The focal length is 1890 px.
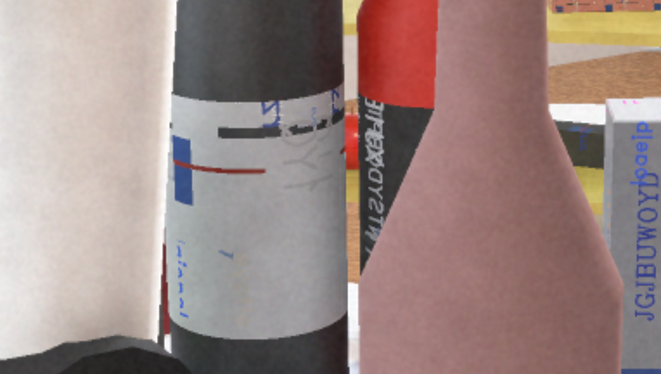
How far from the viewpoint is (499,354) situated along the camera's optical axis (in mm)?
505

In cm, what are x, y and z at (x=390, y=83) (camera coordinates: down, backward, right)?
(-4.7, -87.2, 2.8)

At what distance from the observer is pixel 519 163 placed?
50.9 centimetres

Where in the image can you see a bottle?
(490, 310)

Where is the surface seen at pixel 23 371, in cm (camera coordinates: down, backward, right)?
(6.0, -62.8, -10.1)

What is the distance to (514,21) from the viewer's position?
0.50 m

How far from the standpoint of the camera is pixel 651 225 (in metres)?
0.74

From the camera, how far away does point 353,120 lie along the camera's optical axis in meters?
2.17

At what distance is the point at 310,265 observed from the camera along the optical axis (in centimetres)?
89.4

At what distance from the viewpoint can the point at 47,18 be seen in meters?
0.61

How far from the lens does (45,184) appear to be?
62.0 cm
